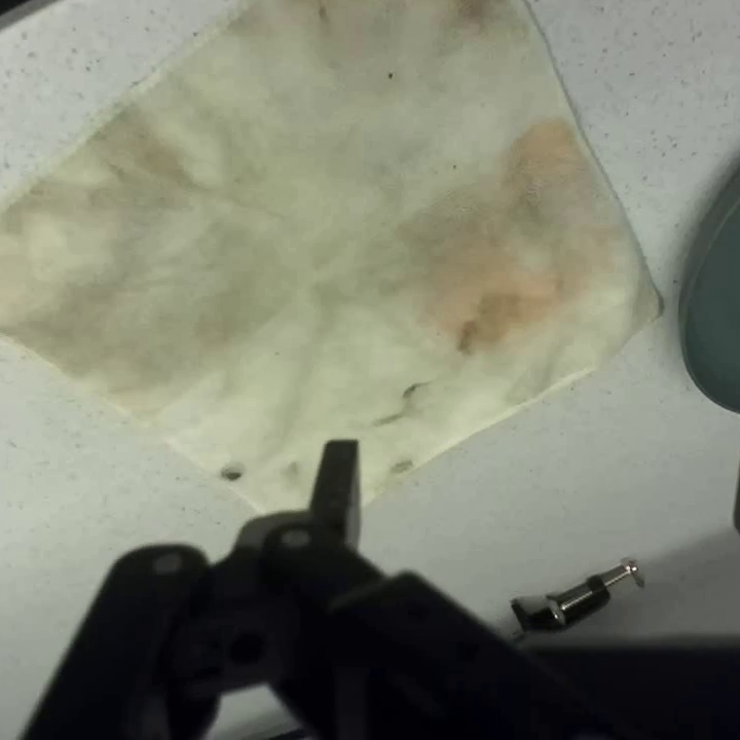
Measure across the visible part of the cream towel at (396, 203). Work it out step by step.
Actual size ≈ 28.8 cm
Edge pixels: (127, 413), (559, 78)
Size in the image = √((559 − 127)² + (413 − 78)²) = 547 px
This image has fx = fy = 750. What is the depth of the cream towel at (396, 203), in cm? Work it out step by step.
Depth = focal length × actual size / size in the image = 750 × 28.8 / 547 = 39.5 cm
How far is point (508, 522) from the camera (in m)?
0.59
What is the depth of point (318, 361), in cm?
43.2
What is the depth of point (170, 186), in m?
0.34
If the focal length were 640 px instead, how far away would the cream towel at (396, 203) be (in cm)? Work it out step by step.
Depth = focal length × actual size / size in the image = 640 × 28.8 / 547 = 33.7 cm
